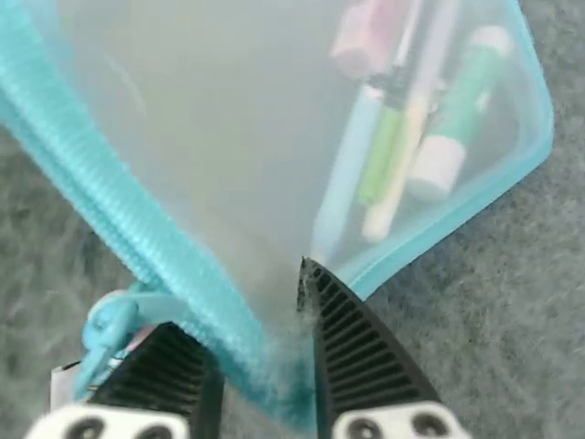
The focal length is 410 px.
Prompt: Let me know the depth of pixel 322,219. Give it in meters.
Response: 0.164 m.

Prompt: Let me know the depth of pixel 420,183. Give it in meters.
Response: 0.168 m.

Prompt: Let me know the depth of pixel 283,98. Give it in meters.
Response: 0.163 m.

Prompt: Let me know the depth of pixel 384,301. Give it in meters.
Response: 0.184 m.

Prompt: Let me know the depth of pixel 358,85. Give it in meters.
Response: 0.168 m.

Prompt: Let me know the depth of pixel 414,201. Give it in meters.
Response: 0.169 m.

